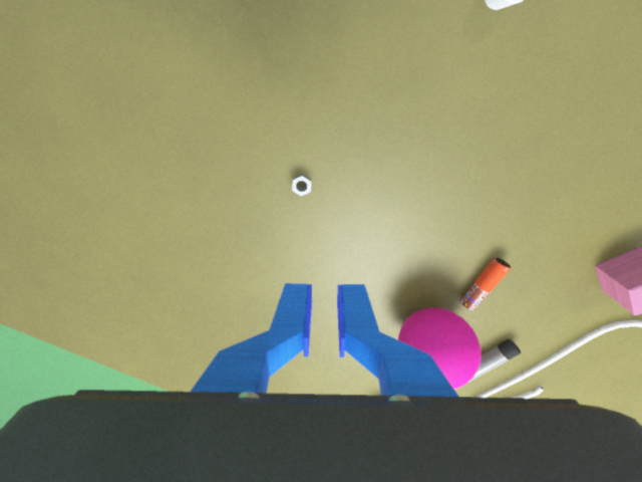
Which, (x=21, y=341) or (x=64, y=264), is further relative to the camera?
(x=21, y=341)

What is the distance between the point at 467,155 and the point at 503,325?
0.185 m

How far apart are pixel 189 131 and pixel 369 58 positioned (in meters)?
0.123

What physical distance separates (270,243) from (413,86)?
150mm

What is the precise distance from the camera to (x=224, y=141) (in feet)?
0.621

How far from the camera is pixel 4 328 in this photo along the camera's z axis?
134.0 centimetres

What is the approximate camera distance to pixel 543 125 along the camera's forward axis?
182mm

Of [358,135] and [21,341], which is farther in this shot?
[21,341]

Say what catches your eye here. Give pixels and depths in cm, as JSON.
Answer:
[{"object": "battery", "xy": [485, 283], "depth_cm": 23.5}, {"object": "nut", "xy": [297, 188], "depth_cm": 20.2}, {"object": "ball", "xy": [444, 342], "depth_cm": 21.6}, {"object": "cube", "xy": [623, 279], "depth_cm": 21.8}]

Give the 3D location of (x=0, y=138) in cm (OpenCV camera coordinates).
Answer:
(-21.7, -7.0, 19.0)

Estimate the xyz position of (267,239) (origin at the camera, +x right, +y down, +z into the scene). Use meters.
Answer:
(-0.044, -0.001, 0.229)

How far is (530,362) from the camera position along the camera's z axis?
30.8cm

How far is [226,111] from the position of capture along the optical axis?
0.180m

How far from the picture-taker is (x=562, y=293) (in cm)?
25.6

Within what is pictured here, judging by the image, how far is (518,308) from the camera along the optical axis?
10.49 inches

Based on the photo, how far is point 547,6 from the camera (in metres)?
0.151

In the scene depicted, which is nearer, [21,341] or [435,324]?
[435,324]

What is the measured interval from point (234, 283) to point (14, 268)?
7.60 inches
